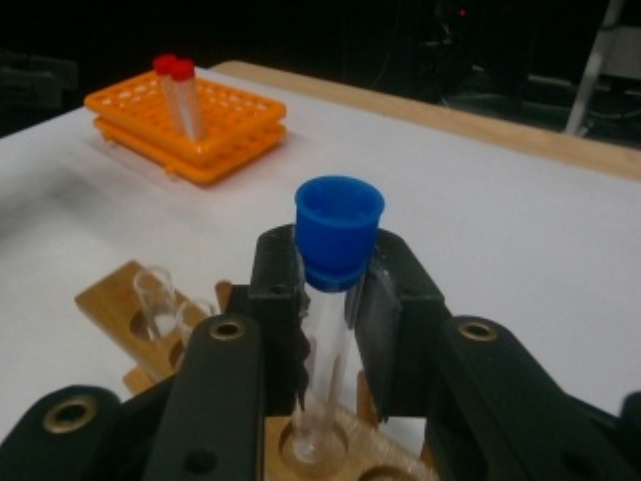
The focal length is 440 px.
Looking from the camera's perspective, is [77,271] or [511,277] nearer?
[511,277]

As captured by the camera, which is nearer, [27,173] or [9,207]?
[9,207]

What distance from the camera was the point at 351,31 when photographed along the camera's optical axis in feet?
5.246

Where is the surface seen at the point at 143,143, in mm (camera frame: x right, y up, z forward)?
(-194, 106, 459)

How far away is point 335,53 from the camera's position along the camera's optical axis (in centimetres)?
168.0

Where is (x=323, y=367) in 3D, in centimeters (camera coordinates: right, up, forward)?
(0.0, -2.8, 9.7)

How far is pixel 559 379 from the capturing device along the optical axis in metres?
0.255

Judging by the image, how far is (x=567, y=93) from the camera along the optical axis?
1.983 m

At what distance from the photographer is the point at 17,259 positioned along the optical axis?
0.357 metres

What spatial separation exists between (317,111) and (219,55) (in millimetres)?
1191

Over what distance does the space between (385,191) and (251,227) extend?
0.128 metres

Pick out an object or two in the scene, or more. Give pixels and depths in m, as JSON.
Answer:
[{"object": "blue-capped tube", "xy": [331, 301], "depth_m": 0.088}]

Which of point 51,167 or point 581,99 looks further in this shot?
point 581,99

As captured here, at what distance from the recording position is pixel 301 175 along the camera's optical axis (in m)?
0.436

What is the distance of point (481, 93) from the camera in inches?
80.50

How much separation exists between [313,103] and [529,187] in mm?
289

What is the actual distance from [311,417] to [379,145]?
397 millimetres

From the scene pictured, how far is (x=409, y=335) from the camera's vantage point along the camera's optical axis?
0.077 metres
